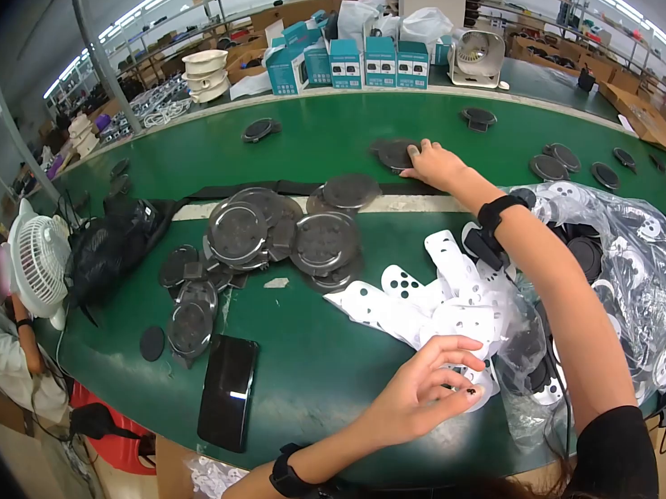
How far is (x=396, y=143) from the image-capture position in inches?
19.16

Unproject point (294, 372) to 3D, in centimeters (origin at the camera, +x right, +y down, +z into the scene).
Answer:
(-5.1, 15.3, 32.0)

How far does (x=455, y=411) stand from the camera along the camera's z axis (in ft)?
0.541

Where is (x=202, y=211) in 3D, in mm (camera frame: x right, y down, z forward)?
(-261, -74, 502)

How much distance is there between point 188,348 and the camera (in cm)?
33.7

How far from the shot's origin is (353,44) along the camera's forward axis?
0.566 m

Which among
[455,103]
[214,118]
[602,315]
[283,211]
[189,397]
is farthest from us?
[214,118]

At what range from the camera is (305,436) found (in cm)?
27.6

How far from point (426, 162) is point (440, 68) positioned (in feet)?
1.909

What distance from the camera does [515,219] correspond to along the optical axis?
0.260m

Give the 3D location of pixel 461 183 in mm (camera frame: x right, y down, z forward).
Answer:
(175, -91, 342)

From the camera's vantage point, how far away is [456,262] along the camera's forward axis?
346 mm

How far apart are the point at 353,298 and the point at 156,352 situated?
12.93 inches

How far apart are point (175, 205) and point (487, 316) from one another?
1.962 feet

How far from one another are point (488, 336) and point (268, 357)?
274 mm

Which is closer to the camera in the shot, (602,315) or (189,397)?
(602,315)

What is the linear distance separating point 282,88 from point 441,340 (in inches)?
29.83

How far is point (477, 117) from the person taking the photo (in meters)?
0.516

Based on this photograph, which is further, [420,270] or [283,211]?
[283,211]

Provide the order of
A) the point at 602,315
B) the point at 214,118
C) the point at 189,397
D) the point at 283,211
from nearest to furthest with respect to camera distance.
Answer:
the point at 602,315 → the point at 189,397 → the point at 283,211 → the point at 214,118

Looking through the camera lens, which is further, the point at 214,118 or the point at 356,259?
the point at 214,118

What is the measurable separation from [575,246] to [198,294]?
59.5 cm

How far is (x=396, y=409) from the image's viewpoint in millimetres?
189
